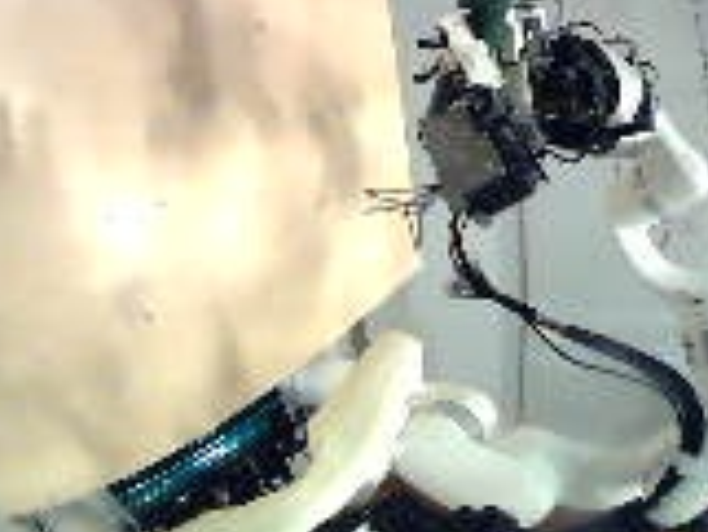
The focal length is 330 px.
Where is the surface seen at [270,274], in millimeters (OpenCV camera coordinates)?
(-115, 16, 476)

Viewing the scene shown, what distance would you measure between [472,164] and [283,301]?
1.258ft

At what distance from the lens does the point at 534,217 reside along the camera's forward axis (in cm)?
104.4

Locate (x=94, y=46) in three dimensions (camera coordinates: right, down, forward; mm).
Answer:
(-267, -182, 229)

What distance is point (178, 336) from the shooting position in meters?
0.38

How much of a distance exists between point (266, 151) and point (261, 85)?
9.1 cm

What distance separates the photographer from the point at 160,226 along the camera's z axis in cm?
34.2

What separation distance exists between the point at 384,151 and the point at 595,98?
1.614ft

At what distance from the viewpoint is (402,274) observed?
77.2 cm

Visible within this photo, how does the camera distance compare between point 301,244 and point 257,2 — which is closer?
point 257,2

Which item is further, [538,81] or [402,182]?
[402,182]

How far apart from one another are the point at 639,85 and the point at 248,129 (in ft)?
1.43

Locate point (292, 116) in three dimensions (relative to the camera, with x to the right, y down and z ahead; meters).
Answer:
(-0.094, -0.209, 0.447)

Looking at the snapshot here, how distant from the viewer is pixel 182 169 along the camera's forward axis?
346 mm

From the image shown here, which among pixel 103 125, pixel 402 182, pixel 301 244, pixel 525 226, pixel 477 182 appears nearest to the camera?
pixel 477 182

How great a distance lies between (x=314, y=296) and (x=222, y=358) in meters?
0.17

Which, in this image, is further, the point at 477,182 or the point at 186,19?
the point at 186,19

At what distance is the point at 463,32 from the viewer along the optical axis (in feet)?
0.56

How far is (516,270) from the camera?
1169 mm

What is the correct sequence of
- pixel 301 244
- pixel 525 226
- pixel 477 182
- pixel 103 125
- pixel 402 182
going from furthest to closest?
1. pixel 525 226
2. pixel 402 182
3. pixel 301 244
4. pixel 103 125
5. pixel 477 182

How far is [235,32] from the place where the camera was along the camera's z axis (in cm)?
34.1

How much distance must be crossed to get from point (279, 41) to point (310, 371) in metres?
0.52

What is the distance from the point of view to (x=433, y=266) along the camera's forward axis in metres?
1.32
